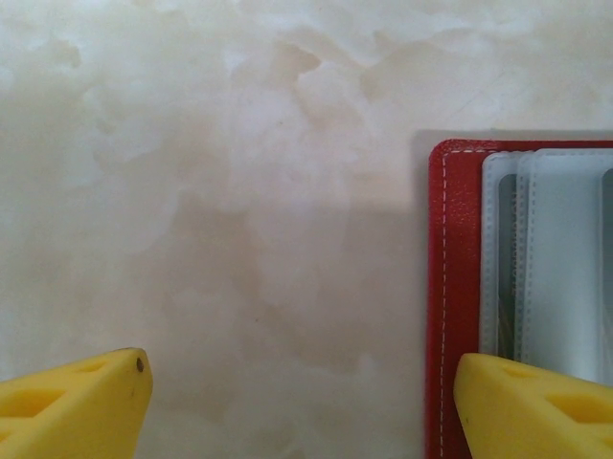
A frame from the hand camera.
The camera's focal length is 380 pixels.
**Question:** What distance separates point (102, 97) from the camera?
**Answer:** 10.7 centimeters

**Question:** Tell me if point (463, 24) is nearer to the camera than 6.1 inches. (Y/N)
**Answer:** Y

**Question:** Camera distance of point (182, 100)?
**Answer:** 10.5 centimeters

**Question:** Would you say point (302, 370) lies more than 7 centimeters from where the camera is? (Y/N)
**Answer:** Y

